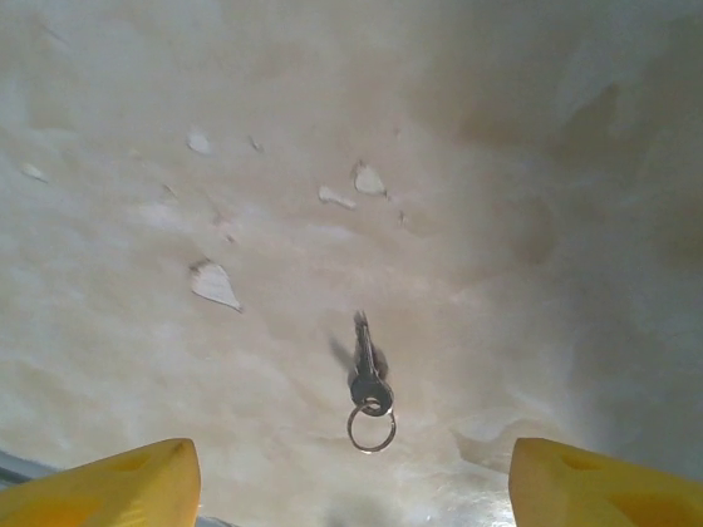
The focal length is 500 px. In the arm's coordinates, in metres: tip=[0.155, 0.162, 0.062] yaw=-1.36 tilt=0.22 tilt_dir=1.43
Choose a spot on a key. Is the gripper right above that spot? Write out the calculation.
Key: at (368, 369)
Spot straight below the gripper: (392, 330)
Error right in the image ≈ -0.006 m
Error up in the image ≈ -0.013 m
Image right, in the arm's axes = (cos(yaw), sin(yaw)) = (cos(-1.36), sin(-1.36)) = (0.209, -0.978)
Image up, in the arm's axes = (-sin(yaw), cos(yaw)) = (0.978, 0.209)
Move = error right × image right + error up × image up = -0.006 × (0.209, -0.978) + (-0.013) × (0.978, 0.209) = (-0.014, 0.003) m
Goal = tip + move = (0.155, 0.162) + (-0.014, 0.003) = (0.141, 0.165) m
Distance to move = √((-0.014)² + 0.003²) = 0.014 m
Lined up (within 0.02 m)? 0.014 < 0.02, so yes
